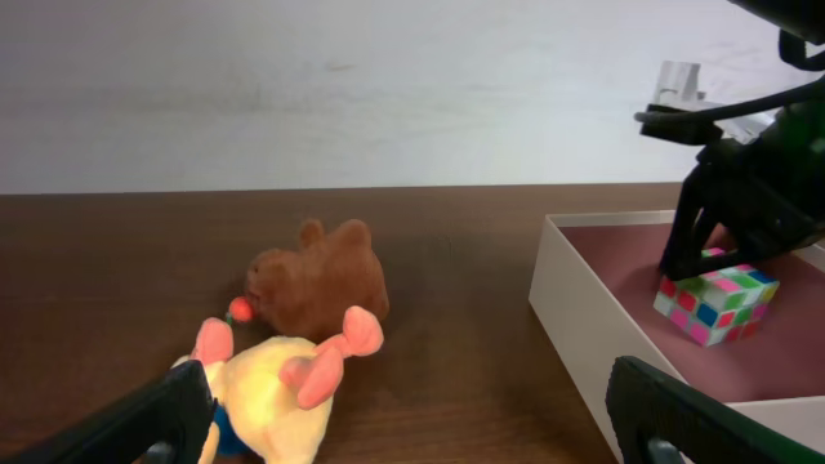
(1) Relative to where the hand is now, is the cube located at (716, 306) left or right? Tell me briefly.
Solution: The cube located at (716, 306)? right.
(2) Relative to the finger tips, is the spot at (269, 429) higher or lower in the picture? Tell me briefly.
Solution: The spot at (269, 429) is lower in the picture.
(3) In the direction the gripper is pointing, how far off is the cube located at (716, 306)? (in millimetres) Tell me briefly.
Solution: 203 millimetres ahead.
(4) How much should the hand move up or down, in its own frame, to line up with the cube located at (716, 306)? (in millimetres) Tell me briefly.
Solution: It's 127 millimetres down in the gripper's frame.
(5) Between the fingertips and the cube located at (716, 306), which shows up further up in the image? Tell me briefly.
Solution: The cube located at (716, 306) is further up in the image.
